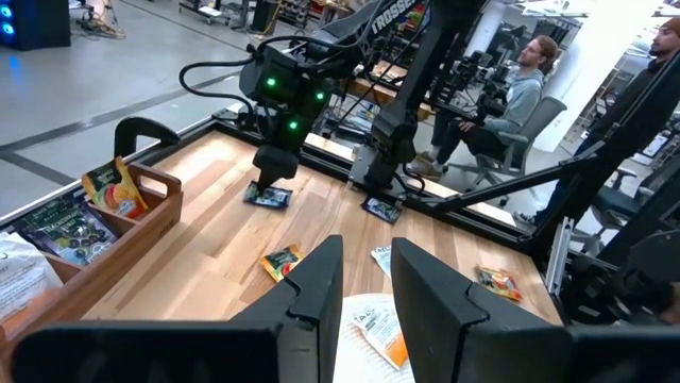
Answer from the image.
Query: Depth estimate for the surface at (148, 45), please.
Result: 3450mm.
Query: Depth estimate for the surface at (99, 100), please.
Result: 2305mm.
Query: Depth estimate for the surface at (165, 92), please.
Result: 2741mm.
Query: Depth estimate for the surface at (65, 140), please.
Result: 1838mm.
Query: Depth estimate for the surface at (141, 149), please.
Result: 552mm.
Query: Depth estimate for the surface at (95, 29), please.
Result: 3359mm.
